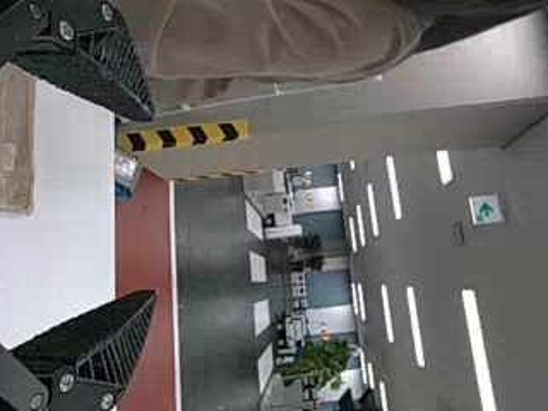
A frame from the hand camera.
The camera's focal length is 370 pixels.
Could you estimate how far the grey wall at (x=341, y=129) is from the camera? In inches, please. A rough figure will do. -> 90 inches from the camera.
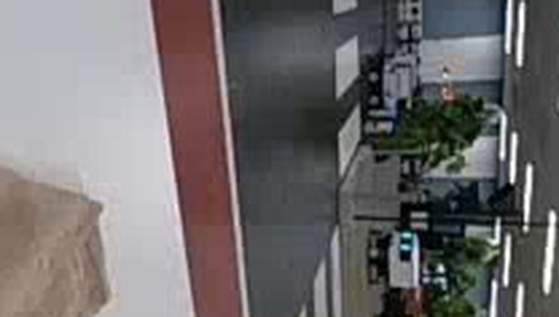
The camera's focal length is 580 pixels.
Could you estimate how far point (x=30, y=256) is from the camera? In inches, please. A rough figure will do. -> 13 inches from the camera.
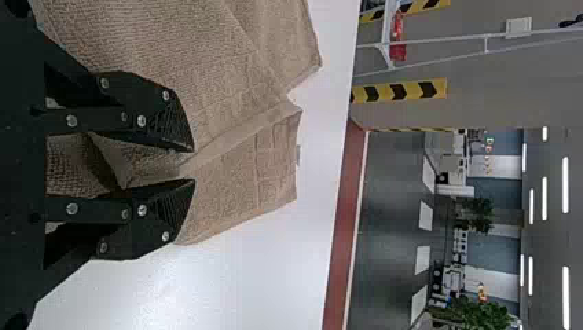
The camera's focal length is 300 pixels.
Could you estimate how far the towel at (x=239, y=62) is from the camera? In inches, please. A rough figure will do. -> 11 inches from the camera.
